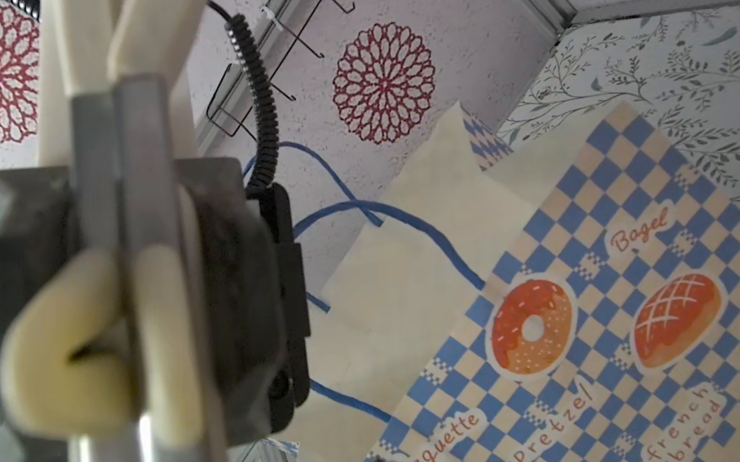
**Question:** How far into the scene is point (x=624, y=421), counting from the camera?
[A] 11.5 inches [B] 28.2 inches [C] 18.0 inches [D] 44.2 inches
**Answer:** [A]

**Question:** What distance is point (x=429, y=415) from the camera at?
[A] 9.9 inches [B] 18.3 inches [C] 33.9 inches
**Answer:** [A]

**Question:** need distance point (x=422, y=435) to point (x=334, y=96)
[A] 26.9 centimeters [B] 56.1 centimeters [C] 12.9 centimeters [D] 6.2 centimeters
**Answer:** [B]

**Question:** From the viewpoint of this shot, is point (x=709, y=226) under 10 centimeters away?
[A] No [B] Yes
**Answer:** [A]

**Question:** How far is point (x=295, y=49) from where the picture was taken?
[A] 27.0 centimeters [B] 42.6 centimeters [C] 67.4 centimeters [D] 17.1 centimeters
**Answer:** [C]

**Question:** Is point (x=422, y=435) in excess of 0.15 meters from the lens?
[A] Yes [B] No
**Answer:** [A]

